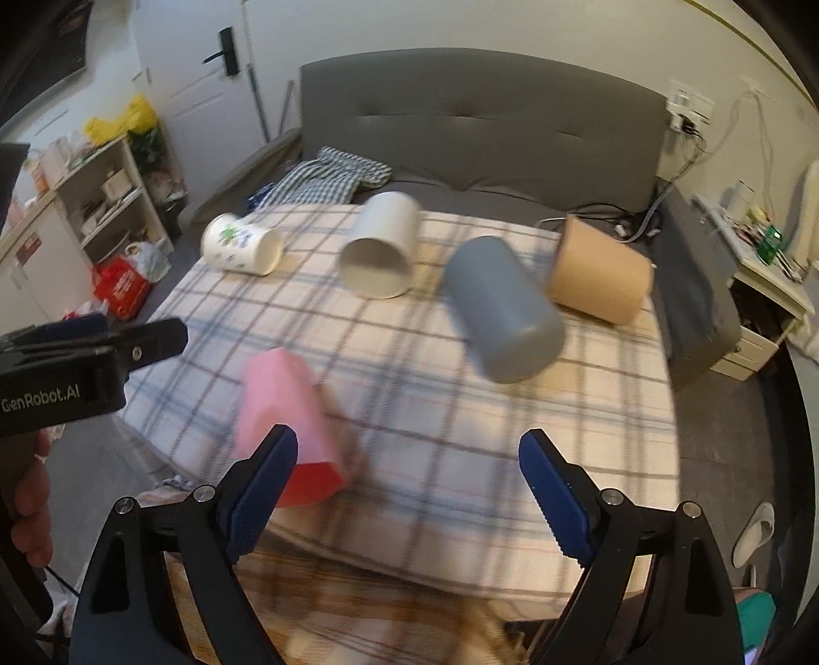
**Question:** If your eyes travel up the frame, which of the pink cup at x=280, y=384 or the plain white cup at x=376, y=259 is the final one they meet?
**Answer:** the plain white cup

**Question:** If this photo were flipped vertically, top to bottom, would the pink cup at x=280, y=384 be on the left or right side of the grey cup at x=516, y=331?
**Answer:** left

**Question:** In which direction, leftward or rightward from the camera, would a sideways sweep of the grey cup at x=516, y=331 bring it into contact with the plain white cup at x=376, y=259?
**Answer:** leftward

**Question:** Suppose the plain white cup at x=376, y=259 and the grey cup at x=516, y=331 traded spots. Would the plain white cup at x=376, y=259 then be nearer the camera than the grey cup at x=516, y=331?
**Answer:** yes

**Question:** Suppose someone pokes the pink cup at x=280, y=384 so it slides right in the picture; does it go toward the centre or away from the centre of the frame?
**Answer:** toward the centre

